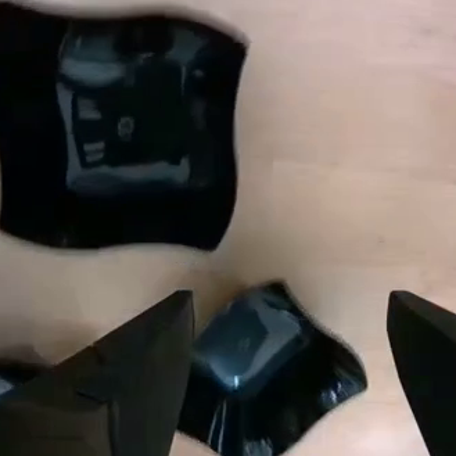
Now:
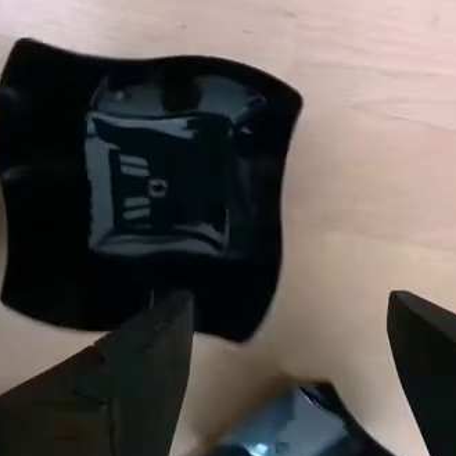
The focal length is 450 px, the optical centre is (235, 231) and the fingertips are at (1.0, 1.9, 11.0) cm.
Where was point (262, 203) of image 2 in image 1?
[218, 137]
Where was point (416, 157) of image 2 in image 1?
[345, 91]
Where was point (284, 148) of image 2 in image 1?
[234, 90]
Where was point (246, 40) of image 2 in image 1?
out of view
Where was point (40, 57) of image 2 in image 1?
[16, 12]
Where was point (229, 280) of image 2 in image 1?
[194, 202]
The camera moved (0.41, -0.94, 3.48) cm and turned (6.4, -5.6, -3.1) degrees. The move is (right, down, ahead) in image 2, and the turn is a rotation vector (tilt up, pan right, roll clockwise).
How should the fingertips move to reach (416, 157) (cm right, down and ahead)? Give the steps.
In image 1: (345, 91)
Lens distortion: small
Corrected for the turn = (345, 91) rotated by (-6.4, 5.6, 3.1) degrees = (395, 149)
Shift in x = 395 - 416 = -21 px
Pixels from centre = 395 - 235 = 160 px
Depth = (focal length · move right - pixels from centre · move ahead) / shift = (450 · 0.41 - 160 · 3.48) / (-21) = (184.5 - 556.8) / (-21) = -372.3 / (-21) = 17.7 cm
Right of the camera = (x - centre x) · depth / focal length = (416 - 235) · 17.7 / 450 = 7.1 cm
Down from the camera = (y - centre y) · depth / focal length = (157 - 231) · 17.7 / 450 = -2.9 cm
From the fingertips = (right, down, depth) - fingertips = (7.1, -2.9, 17.7) - (1.0, 1.9, 11.0) = (6.1, -4.8, 6.7) cm
Would closing now pinch that exact spot? no
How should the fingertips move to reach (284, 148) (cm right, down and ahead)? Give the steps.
In image 1: (234, 90)
Lens distortion: small
Corrected for the turn = (234, 90) rotated by (-6.4, 5.6, 3.1) degrees = (284, 144)
Shift in y = 144 - 148 = -4 px, too small to triangulate
Depth ≈ 17.0 cm
Right of the camera = (x - centre x) · depth / focal length = (284 - 235) · 17.0 / 450 = 1.9 cm
Down from the camera = (y - centre y) · depth / focal length = (148 - 231) · 17.0 / 450 = -3.1 cm
From the fingertips = (right, down, depth) - fingertips = (1.9, -3.1, 17.0) - (1.0, 1.9, 11.0) = (0.9, -5.0, 6.0) cm
Would closing now pinch that exact spot? no
